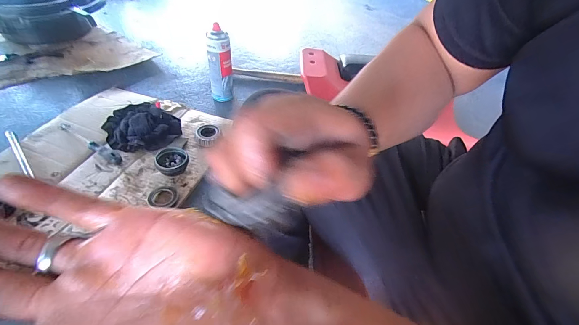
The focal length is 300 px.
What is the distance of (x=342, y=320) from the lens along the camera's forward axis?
14.2 centimetres

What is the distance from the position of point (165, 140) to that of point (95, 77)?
0.383 meters

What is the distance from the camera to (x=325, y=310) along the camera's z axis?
0.141 m

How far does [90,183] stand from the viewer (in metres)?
0.650

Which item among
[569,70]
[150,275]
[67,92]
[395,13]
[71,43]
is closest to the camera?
[150,275]

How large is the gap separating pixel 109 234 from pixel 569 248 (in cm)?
26.1

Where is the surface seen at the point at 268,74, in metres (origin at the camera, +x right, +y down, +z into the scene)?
(-0.074, -0.305, 1.023)

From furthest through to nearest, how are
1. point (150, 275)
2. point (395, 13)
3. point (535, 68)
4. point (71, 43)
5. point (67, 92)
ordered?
point (395, 13) → point (71, 43) → point (67, 92) → point (535, 68) → point (150, 275)

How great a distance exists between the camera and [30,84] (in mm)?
904

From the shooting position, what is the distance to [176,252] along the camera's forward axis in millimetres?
130

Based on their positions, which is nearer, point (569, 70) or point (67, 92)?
point (569, 70)

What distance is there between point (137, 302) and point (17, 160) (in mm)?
770

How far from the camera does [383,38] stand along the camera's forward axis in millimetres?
1283

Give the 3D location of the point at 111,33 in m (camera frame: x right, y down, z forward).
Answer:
(-0.712, -0.516, 1.187)

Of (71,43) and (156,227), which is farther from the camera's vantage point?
(71,43)

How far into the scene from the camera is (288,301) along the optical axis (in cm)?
13.2

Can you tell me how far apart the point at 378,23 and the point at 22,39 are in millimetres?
1465

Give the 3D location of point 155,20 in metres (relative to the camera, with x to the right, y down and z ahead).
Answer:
(-0.795, -0.844, 1.758)

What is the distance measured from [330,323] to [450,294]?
23.1 centimetres

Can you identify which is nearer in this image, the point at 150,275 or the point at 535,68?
the point at 150,275

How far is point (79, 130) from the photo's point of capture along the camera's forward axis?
2.472ft

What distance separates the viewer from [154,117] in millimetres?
788

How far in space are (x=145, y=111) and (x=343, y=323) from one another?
2.648 feet
